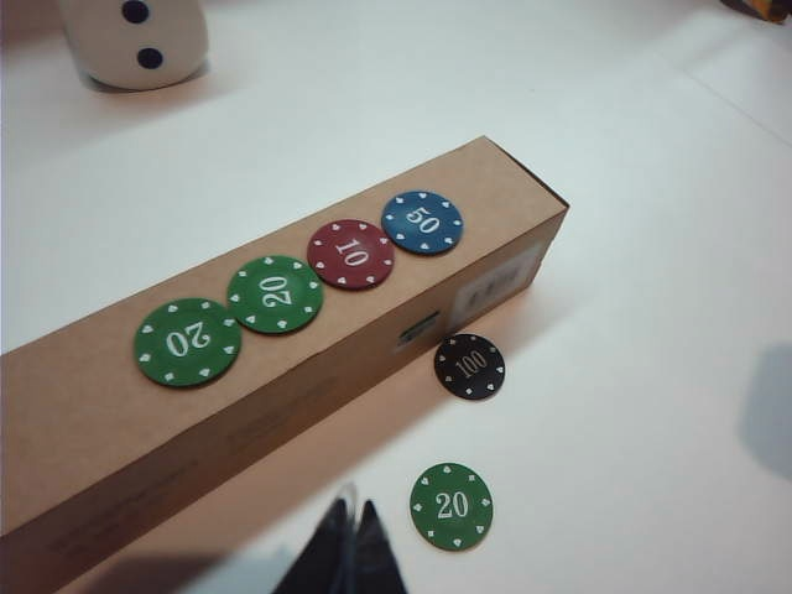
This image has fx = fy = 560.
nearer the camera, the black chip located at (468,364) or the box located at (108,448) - the box
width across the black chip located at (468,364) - 3.8 centimetres
